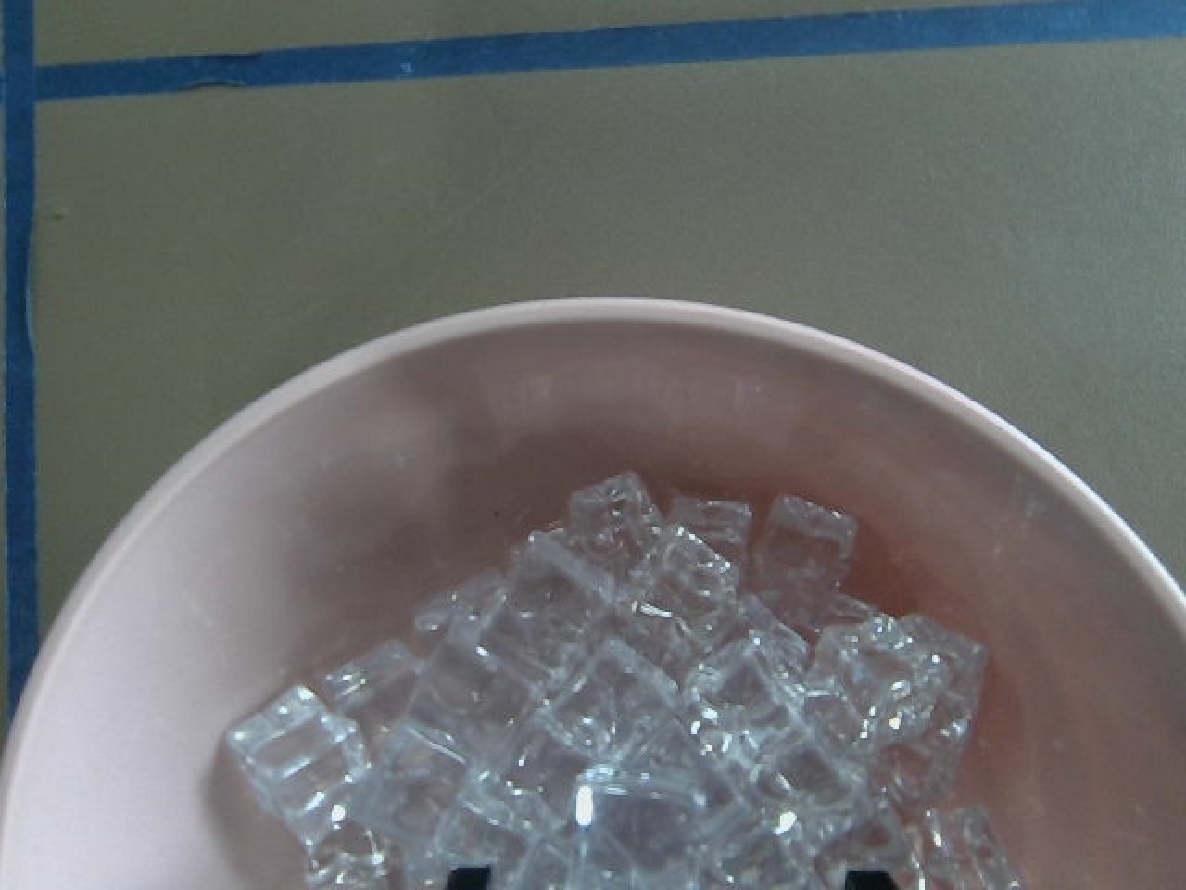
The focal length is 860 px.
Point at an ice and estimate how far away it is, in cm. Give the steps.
Pixel: (302, 755)
Opposite edges: (257, 713), (345, 800)
Span in pixels = √((345 - 257)² + (800 - 713)²) = 124 px
Real span ≈ 2.7 cm
Distance from the camera = focal length × real span / span in pixels = 860 × 2.7 / 124 = 18.7 cm
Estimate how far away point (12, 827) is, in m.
0.139
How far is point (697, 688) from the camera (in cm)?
17.3
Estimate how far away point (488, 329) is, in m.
0.128
